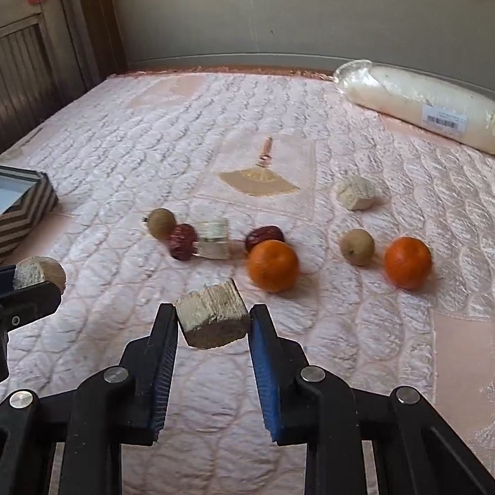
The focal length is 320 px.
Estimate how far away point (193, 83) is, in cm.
50.3
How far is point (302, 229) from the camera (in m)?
0.231
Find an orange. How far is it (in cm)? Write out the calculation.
Location: (271, 262)
Edges: (266, 241), (279, 291)
Size in the image = √((279 − 266)² + (291 − 241)²) = 52 px
Actual size ≈ 3.2 cm
Distance = focal length × actual size / size in the image = 320 × 3.2 / 52 = 19.7 cm
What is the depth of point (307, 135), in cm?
33.6
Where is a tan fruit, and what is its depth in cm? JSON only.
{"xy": [357, 243], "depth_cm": 19.2}
